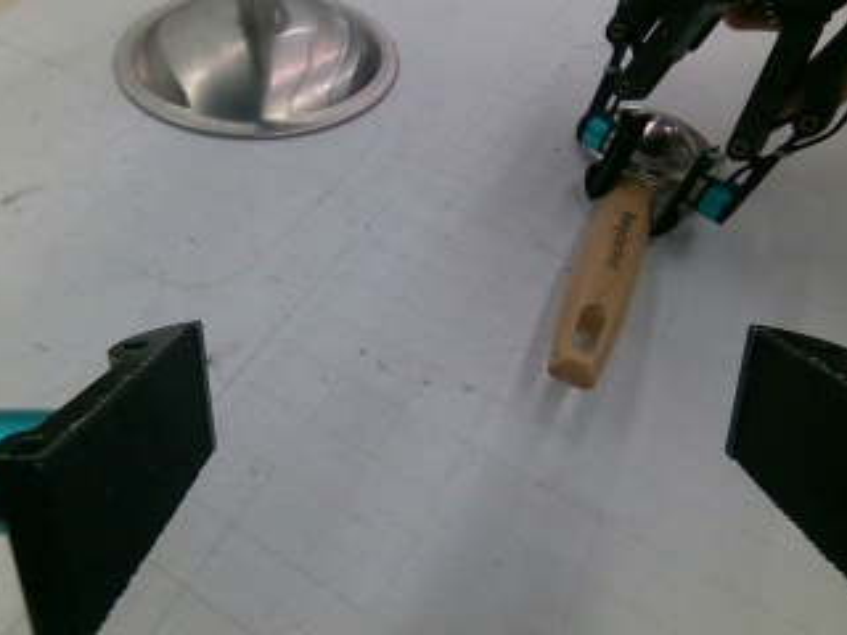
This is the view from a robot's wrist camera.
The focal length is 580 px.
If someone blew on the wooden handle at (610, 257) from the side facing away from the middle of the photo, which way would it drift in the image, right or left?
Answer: left
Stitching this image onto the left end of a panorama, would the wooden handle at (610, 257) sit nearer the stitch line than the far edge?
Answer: yes
